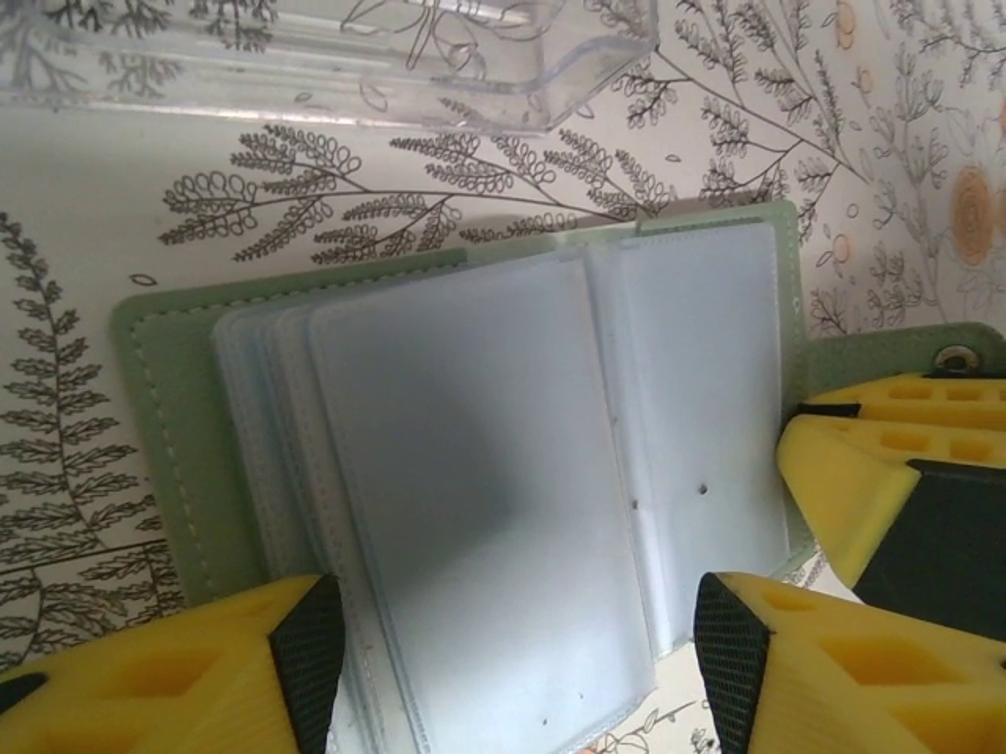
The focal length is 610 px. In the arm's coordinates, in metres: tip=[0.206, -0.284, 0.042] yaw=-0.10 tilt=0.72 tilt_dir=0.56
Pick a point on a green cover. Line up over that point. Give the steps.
Green cover: at (173, 440)
Where the gripper would land: (462, 569)
Offset right in the image: about -0.044 m
Offset up in the image: about 0.026 m
Image right, in the arm's axes = (cos(yaw), sin(yaw)) = (cos(-0.10), sin(-0.10)) = (0.995, -0.100)
Image up, in the arm's axes = (-sin(yaw), cos(yaw)) = (0.100, 0.995)
Move = offset right * image right + offset up * image up = -0.044 * (0.995, -0.100) + 0.026 * (0.100, 0.995) = (-0.041, 0.030) m
New position = tip + move = (0.206, -0.284) + (-0.041, 0.030) = (0.165, -0.254) m
Distance to move = sqrt((-0.041)^2 + 0.030^2) = 0.051 m
Already lined up (within 0.02 m)? 0.051 >= 0.02, so no
